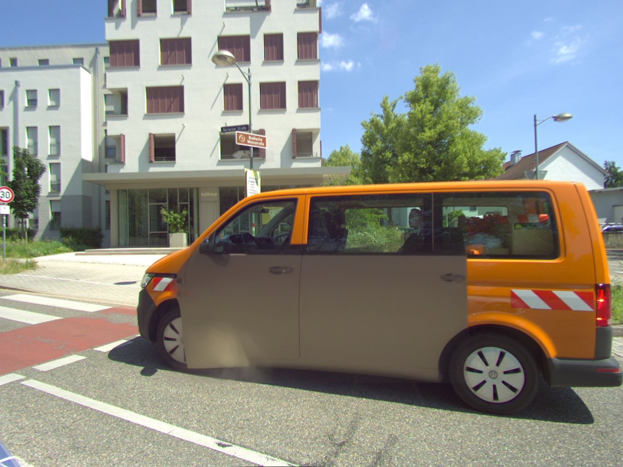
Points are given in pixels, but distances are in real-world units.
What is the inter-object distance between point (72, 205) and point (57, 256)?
10674mm

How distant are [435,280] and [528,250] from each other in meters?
0.77

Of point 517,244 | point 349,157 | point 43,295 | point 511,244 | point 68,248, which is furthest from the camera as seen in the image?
point 349,157

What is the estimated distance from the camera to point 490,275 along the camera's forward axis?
3.23 m

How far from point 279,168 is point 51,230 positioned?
19891 millimetres

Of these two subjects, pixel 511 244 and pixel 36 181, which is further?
pixel 36 181

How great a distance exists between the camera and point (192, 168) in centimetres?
2287

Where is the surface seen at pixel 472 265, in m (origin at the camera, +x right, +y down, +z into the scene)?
(1.30, 0.25, 3.26)

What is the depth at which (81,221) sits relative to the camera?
29.1m

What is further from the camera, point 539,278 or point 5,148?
point 5,148

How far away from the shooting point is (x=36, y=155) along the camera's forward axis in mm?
29233

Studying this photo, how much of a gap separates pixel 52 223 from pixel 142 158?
496 inches

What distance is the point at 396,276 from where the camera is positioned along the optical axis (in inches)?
134

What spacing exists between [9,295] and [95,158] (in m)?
25.5

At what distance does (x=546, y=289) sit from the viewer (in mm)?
3135

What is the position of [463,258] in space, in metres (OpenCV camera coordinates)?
(1.24, 0.20, 3.28)

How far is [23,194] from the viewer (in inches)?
905

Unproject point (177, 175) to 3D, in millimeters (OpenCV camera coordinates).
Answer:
(-7565, -3178, 21346)

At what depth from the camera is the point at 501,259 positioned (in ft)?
10.6

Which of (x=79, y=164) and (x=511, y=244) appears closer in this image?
(x=511, y=244)

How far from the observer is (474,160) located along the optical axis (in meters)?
25.9

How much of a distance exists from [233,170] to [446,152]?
14.7 m

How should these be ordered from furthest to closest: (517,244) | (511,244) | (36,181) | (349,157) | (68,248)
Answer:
(349,157) > (36,181) > (68,248) > (517,244) > (511,244)
